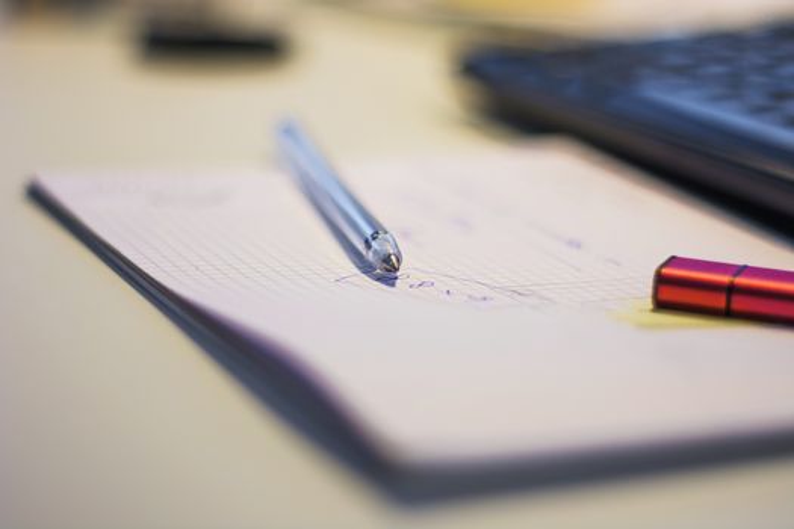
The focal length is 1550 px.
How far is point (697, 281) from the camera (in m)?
0.478
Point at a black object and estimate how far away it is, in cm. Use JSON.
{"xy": [209, 41], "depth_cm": 88.5}
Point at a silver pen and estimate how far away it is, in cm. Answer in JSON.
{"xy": [338, 200], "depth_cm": 54.4}
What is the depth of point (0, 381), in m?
0.455
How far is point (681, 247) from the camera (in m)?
0.532
